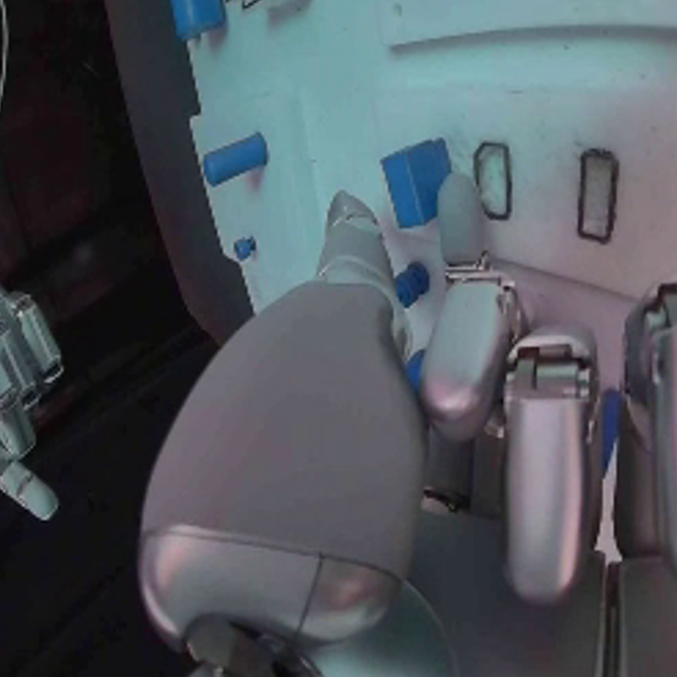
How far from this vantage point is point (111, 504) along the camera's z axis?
0.754m

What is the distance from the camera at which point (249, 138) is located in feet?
0.685

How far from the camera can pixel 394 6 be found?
117 mm

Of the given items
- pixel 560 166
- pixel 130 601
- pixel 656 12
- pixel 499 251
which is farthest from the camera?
pixel 130 601

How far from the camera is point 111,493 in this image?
2.553 ft

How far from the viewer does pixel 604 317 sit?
0.115 meters

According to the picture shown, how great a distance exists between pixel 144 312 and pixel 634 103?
53.13 inches

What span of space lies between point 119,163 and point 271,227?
986 millimetres

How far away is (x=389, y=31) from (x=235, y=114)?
13.8 cm

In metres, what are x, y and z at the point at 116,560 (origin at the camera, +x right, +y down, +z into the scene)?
(-0.452, 0.356, 0.651)

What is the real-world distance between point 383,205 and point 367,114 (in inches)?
1.42

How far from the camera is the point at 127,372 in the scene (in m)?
1.122

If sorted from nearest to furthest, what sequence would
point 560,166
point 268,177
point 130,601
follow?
point 560,166
point 268,177
point 130,601

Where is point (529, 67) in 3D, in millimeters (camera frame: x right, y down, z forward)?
(60, -71, 97)

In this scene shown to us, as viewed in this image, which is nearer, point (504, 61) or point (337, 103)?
point (504, 61)

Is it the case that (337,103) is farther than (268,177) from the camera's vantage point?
No

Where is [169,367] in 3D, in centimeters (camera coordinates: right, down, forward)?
(-52.7, 7.8, 112.0)

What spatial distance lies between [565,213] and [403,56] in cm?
8.2

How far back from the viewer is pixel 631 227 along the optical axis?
0.292ft

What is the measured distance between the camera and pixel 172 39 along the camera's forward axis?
0.294 meters

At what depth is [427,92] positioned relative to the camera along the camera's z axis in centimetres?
12.5

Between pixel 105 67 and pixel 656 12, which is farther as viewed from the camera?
pixel 105 67

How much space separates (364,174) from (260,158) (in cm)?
7.3
